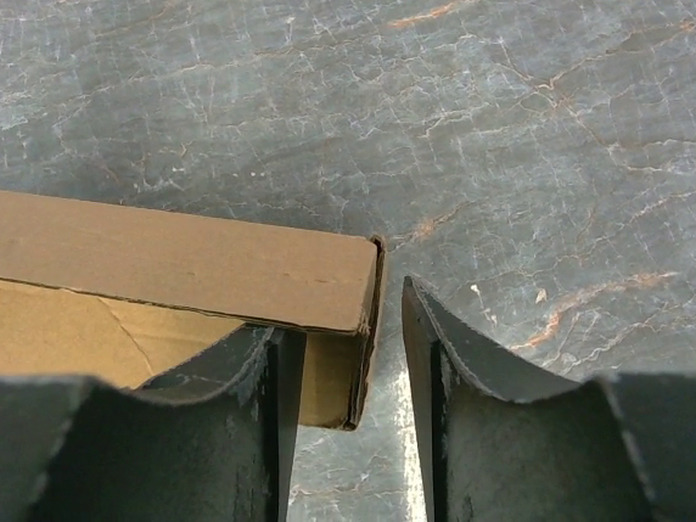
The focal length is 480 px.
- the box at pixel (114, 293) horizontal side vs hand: left
